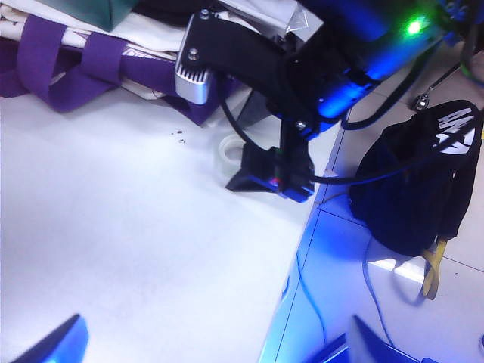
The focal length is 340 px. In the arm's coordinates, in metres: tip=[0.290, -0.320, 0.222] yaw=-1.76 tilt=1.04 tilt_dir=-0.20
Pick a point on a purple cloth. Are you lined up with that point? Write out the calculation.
Purple cloth: pixel (31, 62)
Where the gripper would land if lowered straight down: below the image
Gap right in the image: about -0.192 m
Gap up in the image: about 0.237 m
Image right, in the arm's axes = (cos(yaw), sin(yaw)) = (cos(-1.76), sin(-1.76)) = (-0.188, -0.982)
Image up, in the arm's axes = (-sin(yaw), cos(yaw)) = (0.982, -0.188)
Move = gap right * image right + gap up * image up = -0.192 * (-0.188, -0.982) + 0.237 * (0.982, -0.188) = (0.269, 0.144) m
Target = tip + move = (0.290, -0.320) + (0.269, 0.144) = (0.559, -0.176) m
Length of the move = sqrt(0.269^2 + 0.144^2) = 0.305 m
Lined up (within 0.02 m)? 0.305 >= 0.02, so no
